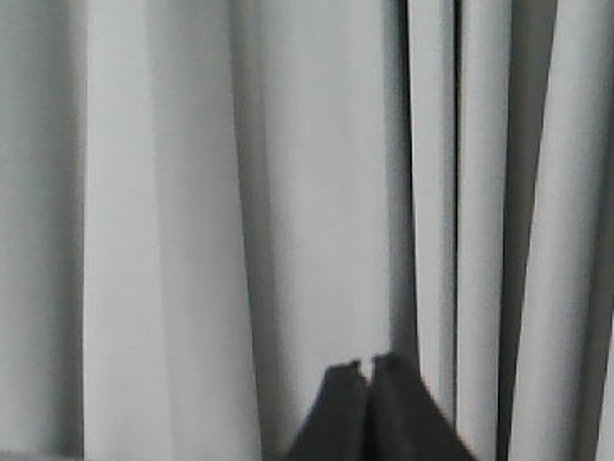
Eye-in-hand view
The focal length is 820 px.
How far into the scene is point (554, 138), counting from the camera (millimetres)?
=> 526
What is the depth value of point (451, 286) (millimetres)?
=> 551
What's the z-distance of point (36, 207) from the camera (millimetres)?
=> 610
Depth estimate for point (192, 106), please. Use millimetres.
=> 548
